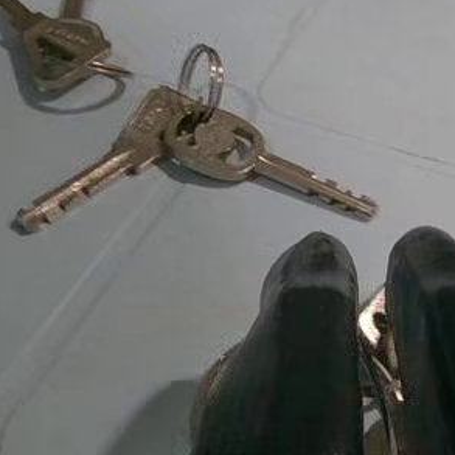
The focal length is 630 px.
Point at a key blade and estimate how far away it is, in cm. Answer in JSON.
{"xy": [280, 170], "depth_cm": 14.9}
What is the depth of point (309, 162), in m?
0.158
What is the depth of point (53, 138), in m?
0.145
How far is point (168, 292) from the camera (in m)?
0.127
